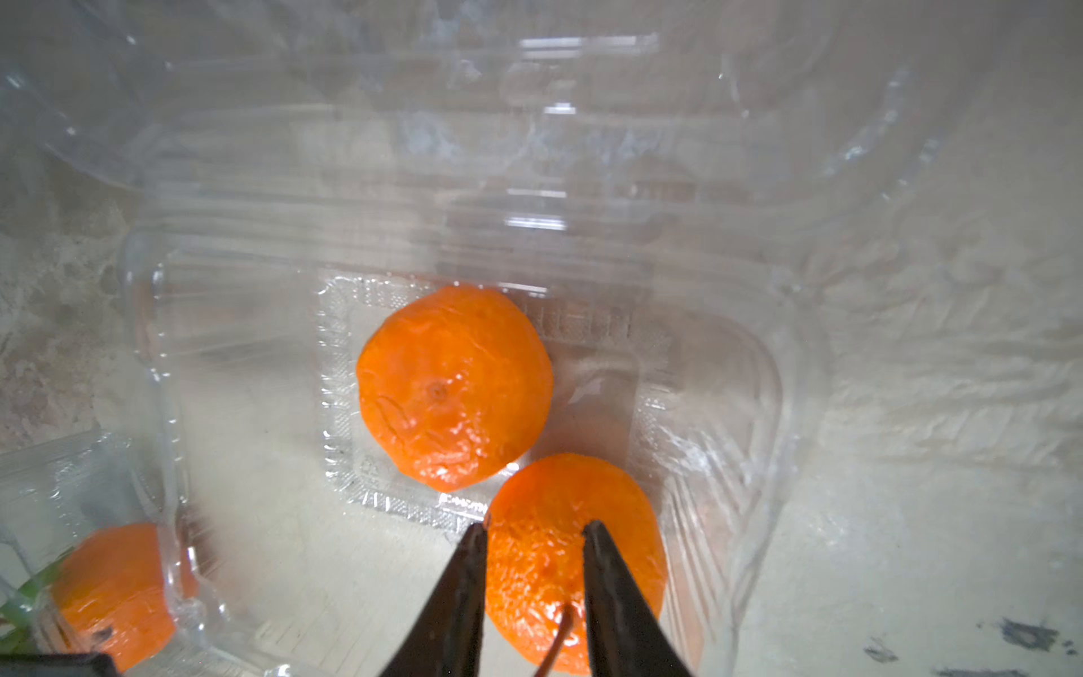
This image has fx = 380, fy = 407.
Q1. If a crop box centered on the fruit at (107,590) were slid until it was centered on the orange at (453,365), would it slide right or left?
A1. right

Q2. When painting this scene from back to front, would the orange at (453,365) be painted before the fruit at (107,590)?
A2. no

Q3. If the robot clears objects from left to right in the image, which does it pick first, the orange at (453,365) or the fruit at (107,590)?
A3. the fruit

Q4. Sorting items by how far they are from the camera, closest first, does the fruit at (107,590) come after the orange at (453,365)?
A4. yes

